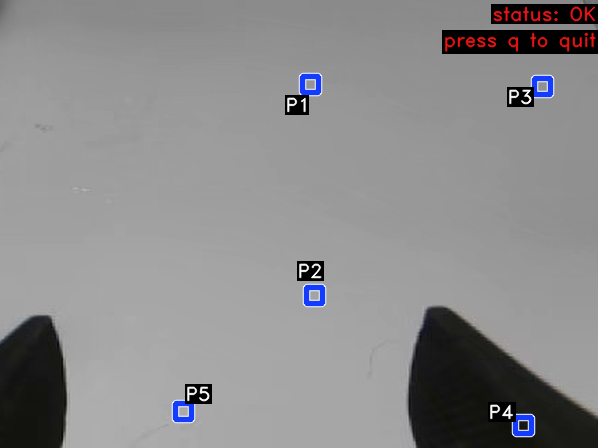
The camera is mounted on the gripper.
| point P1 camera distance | 47.3 centimeters |
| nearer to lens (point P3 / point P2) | point P2 |
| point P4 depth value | 8.5 centimeters |
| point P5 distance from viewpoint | 32.4 centimeters |
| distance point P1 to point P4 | 40.7 centimeters |
